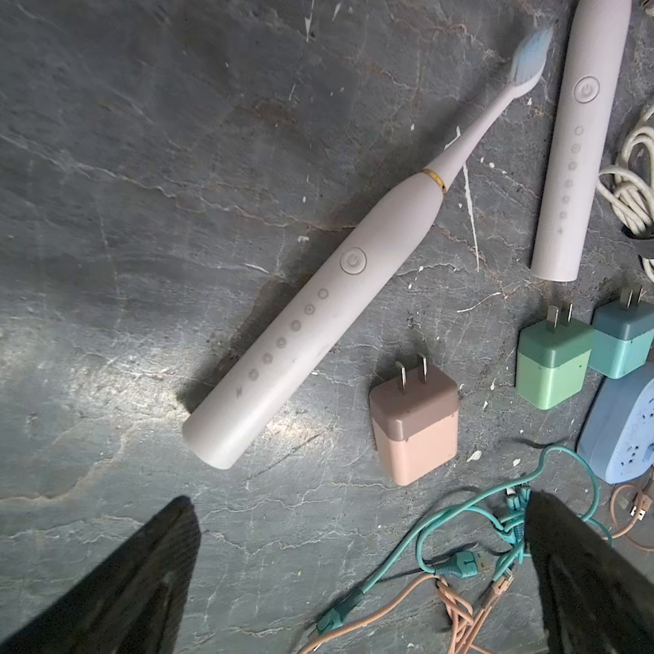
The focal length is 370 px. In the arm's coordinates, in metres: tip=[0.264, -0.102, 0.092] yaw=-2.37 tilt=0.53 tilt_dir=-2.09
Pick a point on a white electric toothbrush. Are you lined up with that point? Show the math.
White electric toothbrush: at (324, 306)
Spot straight below the gripper: (290, 404)
Error right in the picture ≈ 0.015 m
Error up in the picture ≈ 0.036 m
Picture right, in the arm's axes = (cos(yaw), sin(yaw)) = (cos(-2.37), sin(-2.37)) = (-0.717, -0.697)
Picture up, in the arm's axes = (-sin(yaw), cos(yaw)) = (0.697, -0.717)
Move = error right * picture right + error up * picture up = 0.015 * (-0.717, -0.697) + 0.036 * (0.697, -0.717) = (0.014, -0.036) m
New position = tip + move = (0.264, -0.102) + (0.014, -0.036) = (0.278, -0.138) m
Length of the move = sqrt(0.014^2 + (-0.036)^2) = 0.039 m
Lined up (within 0.02 m)? 0.039 >= 0.02, so no
